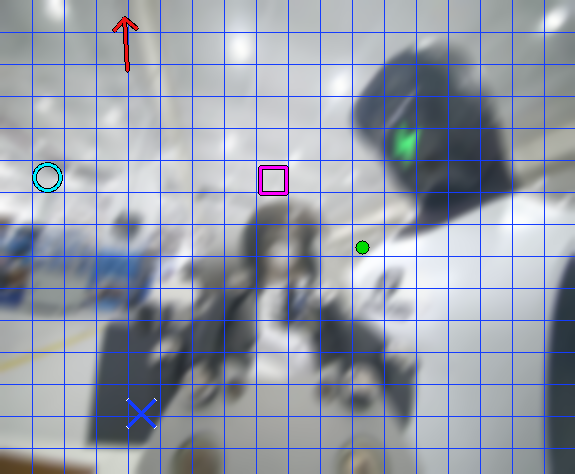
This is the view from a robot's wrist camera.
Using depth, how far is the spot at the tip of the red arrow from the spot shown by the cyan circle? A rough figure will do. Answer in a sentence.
The vector from the spot at the tip of the red arrow to the spot shown by the cyan circle has a length of 5.9 metres.

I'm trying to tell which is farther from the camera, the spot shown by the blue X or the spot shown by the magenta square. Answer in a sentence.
Of the spot shown by the blue X and the spot shown by the magenta square, the one sitting further away is the spot shown by the magenta square.

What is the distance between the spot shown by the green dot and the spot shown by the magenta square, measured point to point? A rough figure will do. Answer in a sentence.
The estimated distance from the spot shown by the magenta square to the spot shown by the green dot is 4.3 metres.

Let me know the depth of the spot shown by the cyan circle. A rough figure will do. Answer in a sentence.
The spot shown by the cyan circle appears at a camera distance of 6.1 metres.

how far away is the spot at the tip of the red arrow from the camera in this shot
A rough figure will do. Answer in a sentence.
Looking through the camera, the spot at the tip of the red arrow is about 2.9 metres away.

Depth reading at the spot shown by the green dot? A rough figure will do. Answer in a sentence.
The distance between the lens and the spot shown by the green dot is 8.4 metres.

